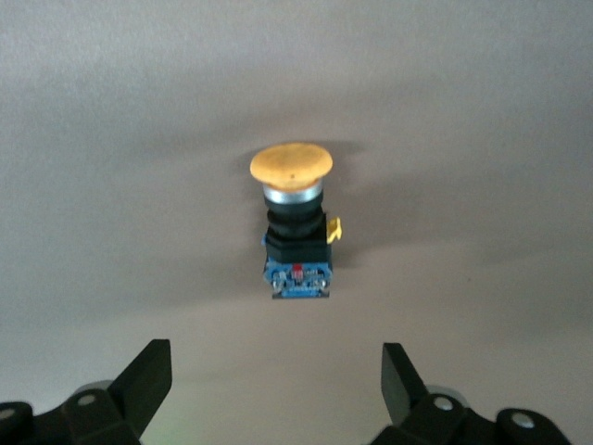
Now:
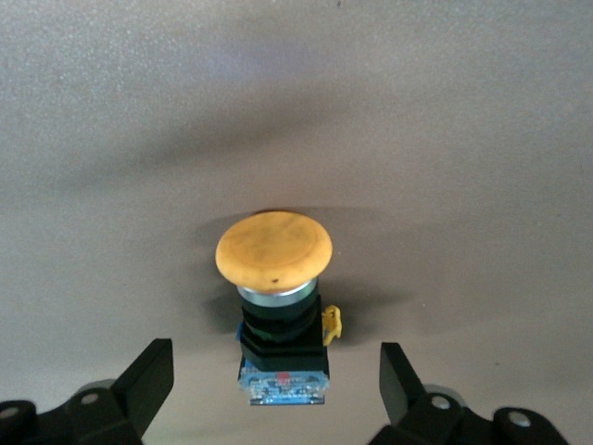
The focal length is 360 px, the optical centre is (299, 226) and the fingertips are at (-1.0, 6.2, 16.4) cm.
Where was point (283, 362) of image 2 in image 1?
[298, 254]
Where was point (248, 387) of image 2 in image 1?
[271, 280]
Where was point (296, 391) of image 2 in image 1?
[308, 284]
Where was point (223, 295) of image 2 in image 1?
[252, 214]
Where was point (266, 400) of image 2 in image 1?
[284, 293]
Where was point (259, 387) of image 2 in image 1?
[279, 280]
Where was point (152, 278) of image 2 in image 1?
[198, 203]
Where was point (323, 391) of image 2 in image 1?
[328, 286]
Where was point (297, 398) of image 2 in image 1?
[308, 291]
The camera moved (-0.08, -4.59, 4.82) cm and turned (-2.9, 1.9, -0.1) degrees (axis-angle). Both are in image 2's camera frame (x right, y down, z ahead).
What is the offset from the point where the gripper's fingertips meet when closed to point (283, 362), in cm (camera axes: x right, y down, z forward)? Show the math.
In image 1: (298, 254)
Lens distortion: small
With the camera's turn undone = (298, 254) rotated by (2.9, -1.9, 0.1) degrees = (286, 236)
Parallax in y = 236 - 362 = -126 px
Pixels from centre = 236 - 226 = 10 px
Depth = (focal length × move down - pixels from centre × move ahead) / parallax = (360 × (-4.59) - 10 × 4.82) / (-126) = (-1652.4 - 48.2) / (-126) = -1700.6 / (-126) = 13.5 cm
Right of the camera = (x - centre x) × depth / focal length = (283 - 299) × 13.5 / 360 = -0.6 cm
Down from the camera = (y - centre y) × depth / focal length = (362 - 226) × 13.5 / 360 = 5.1 cm
From the fingertips = (right, down, depth) - fingertips = (-0.6, 5.1, 13.5) - (-1.0, 6.2, 16.4) = (0.4, -1.1, -2.9) cm
If I closed now, would that point be between the fingertips? maybe
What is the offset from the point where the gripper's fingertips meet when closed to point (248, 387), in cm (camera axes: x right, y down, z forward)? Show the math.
In image 1: (271, 280)
Lens distortion: small
With the camera's turn undone = (271, 280) rotated by (2.9, -1.9, 0.1) degrees = (259, 262)
Parallax in y = 262 - 387 = -125 px
Pixels from centre = 262 - 226 = 36 px
Depth = (focal length × move down - pixels from centre × move ahead) / parallax = (360 × (-4.59) - 36 × 4.82) / (-125) = (-1652.4 - 173.52) / (-125) = -1825.92 / (-125) = 14.6 cm
Right of the camera = (x - centre x) × depth / focal length = (248 - 299) × 14.6 / 360 = -2.1 cm
Down from the camera = (y - centre y) × depth / focal length = (387 - 226) × 14.6 / 360 = 6.5 cm
From the fingertips = (right, down, depth) - fingertips = (-2.1, 6.5, 14.6) - (-1.0, 6.2, 16.4) = (-1.1, 0.3, -1.8) cm
If I closed now, would that point be between the fingertips? yes
